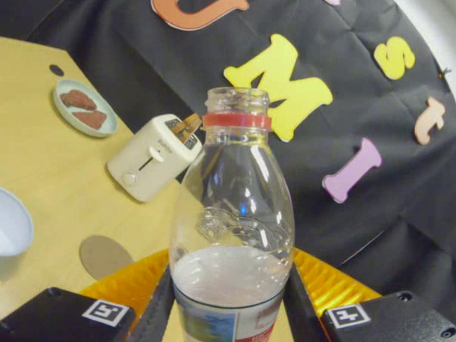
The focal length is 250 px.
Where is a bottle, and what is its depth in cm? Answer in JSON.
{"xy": [232, 224], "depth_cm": 9.5}
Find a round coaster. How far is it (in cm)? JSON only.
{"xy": [102, 254], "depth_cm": 31.7}
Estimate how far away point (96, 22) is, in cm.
66.6
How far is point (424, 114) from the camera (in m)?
0.930
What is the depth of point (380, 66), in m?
0.850
